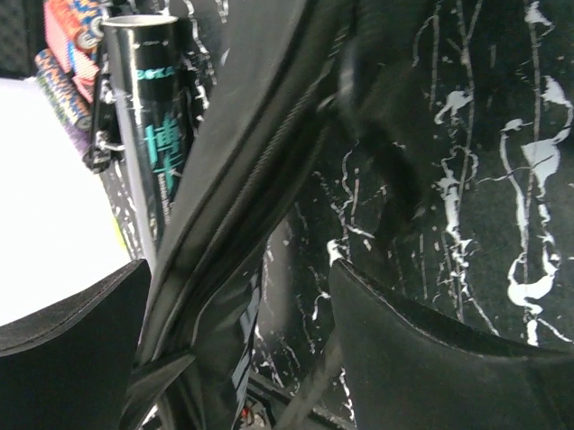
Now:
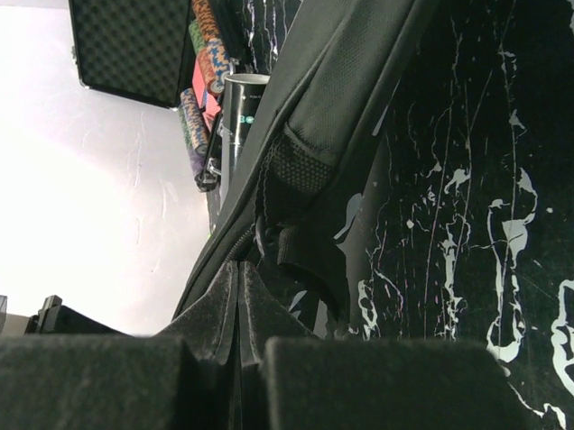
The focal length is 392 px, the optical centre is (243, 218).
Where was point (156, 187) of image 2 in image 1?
[33, 178]
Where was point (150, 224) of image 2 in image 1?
[38, 225]
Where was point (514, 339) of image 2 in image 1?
[546, 273]
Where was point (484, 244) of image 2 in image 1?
[497, 176]
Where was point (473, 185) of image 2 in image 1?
[477, 107]
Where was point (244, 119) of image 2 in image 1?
[142, 74]
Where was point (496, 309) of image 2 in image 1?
[520, 245]
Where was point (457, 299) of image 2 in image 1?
[465, 242]
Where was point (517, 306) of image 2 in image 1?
[548, 238]
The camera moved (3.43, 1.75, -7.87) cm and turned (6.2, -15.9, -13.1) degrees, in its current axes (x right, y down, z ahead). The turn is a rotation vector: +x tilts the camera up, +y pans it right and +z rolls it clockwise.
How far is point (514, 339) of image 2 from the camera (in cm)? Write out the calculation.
Match in image 1: (546, 273)
Lens distortion: small
Corrected for the turn = (546, 273) rotated by (-6.2, 15.9, 13.1) degrees = (755, 452)
Disparity in x = 755 − 514 = 241 px
Pixels from centre = 755 − 243 = 512 px
Depth = (focal length × move right − pixels from centre × move ahead) ÷ disparity = (392 × 3.43 − 512 × (-7.87)) ÷ 241 = (1344.56 − (-4029.44)) ÷ 241 = 5374 ÷ 241 = 22.3 cm
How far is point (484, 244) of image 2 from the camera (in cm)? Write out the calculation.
Match in image 1: (497, 176)
Lens distortion: small
Corrected for the turn = (497, 176) rotated by (-6.2, 15.9, 13.1) degrees = (690, 303)
Disparity in x = 690 − 484 = 206 px
Pixels from centre = 690 − 243 = 447 px
Depth = (focal length × move right − pixels from centre × move ahead) ÷ disparity = (392 × 3.43 − 447 × (-7.87)) ÷ 206 = (1344.56 − (-3517.89)) ÷ 206 = 4862.45 ÷ 206 = 23.6 cm
